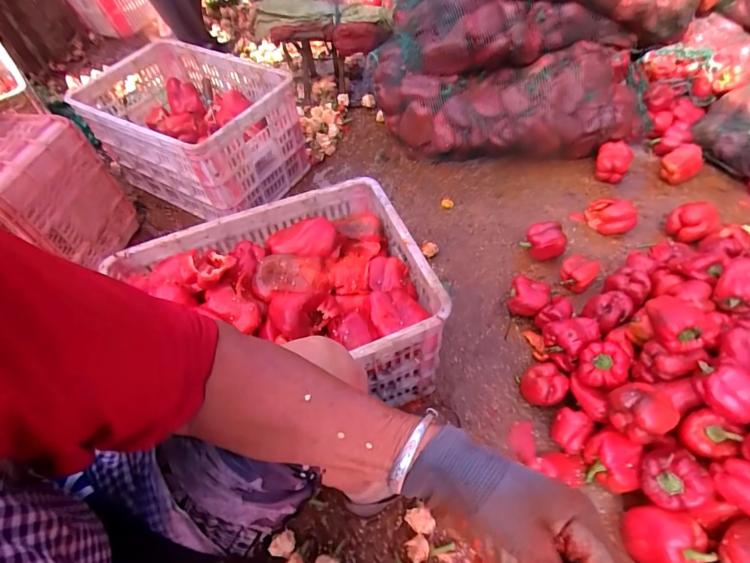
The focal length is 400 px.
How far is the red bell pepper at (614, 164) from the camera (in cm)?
113.2
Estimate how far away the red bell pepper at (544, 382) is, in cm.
78.4
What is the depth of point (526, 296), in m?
0.851
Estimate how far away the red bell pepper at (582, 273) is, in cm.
93.1
